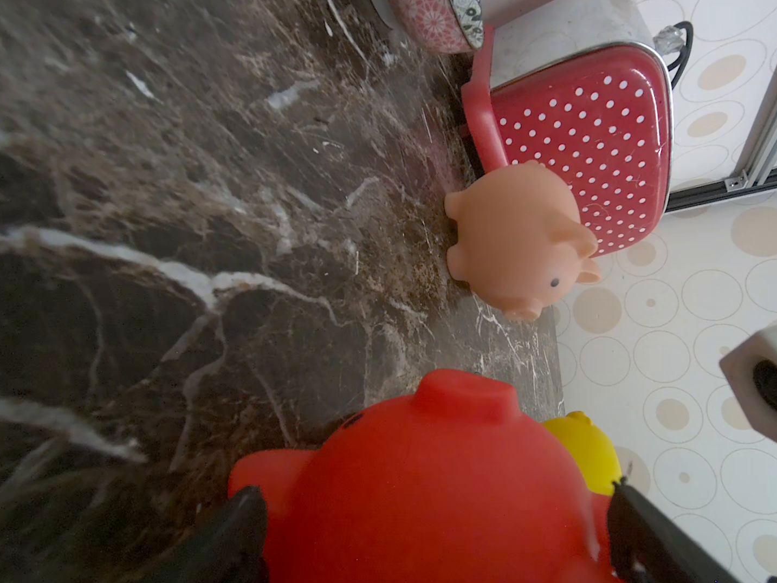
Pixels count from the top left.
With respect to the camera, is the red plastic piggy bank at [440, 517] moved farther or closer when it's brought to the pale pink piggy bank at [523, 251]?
Farther

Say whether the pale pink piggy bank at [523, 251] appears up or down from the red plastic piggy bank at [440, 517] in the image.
Up

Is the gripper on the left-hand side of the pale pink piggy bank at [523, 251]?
Yes

